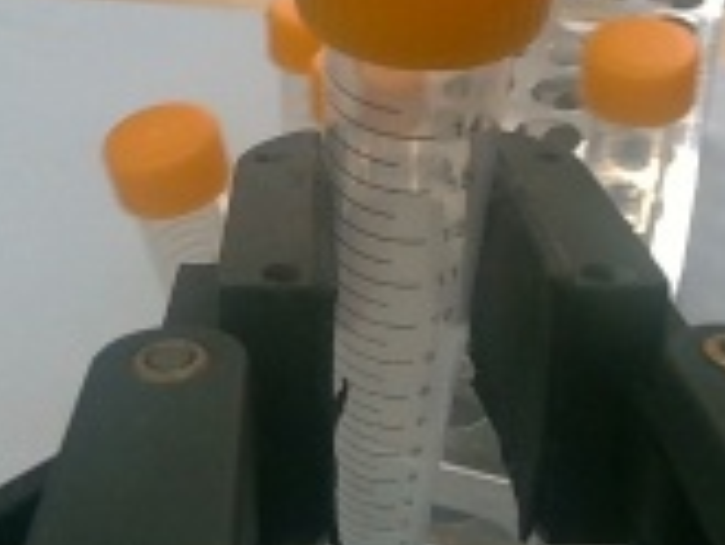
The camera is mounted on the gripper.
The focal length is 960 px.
[request] Compute the norm of the vector from the tube seen at (397, 336) to pixel (586, 380).
A) 58 mm B) 22 mm C) 36 mm
[reply] B
[request] ok so pixel (72, 221) and the tube seen at (397, 336), which one is further away from the camera in this shot
A) the tube seen at (397, 336) B) pixel (72, 221)
[reply] B
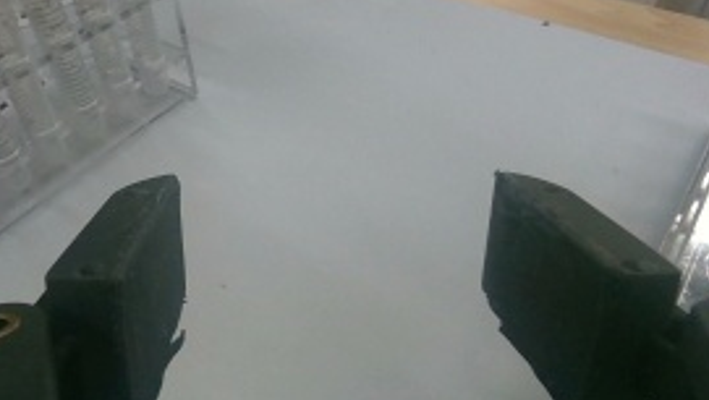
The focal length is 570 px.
[request] Compute the norm of the vector from pixel (236, 87) to pixel (200, 385).
A) 58 mm B) 106 mm C) 194 mm
[reply] C
[request] ok so pixel (320, 139) and pixel (223, 40), which one is further away from the camera in this shot
A) pixel (320, 139) B) pixel (223, 40)
[reply] B
